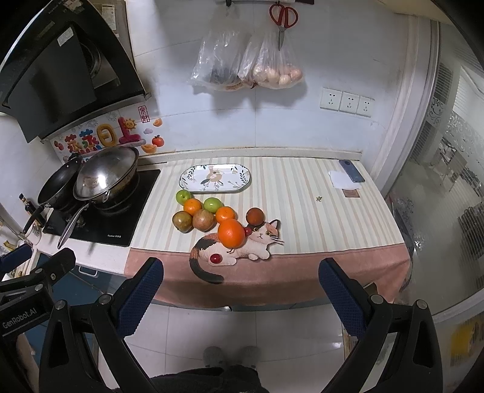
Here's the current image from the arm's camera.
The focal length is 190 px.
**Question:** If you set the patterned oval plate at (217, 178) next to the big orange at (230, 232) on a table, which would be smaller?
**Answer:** The big orange

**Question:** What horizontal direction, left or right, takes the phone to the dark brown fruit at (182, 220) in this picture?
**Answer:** Left

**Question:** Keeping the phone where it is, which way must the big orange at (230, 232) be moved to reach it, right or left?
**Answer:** Right

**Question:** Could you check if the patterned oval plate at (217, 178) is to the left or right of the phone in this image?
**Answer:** Left

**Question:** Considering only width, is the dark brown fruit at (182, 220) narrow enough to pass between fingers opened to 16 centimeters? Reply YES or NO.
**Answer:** YES

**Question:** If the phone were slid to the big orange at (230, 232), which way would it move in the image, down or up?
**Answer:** Down

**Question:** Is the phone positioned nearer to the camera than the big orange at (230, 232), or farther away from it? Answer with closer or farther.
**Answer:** Farther

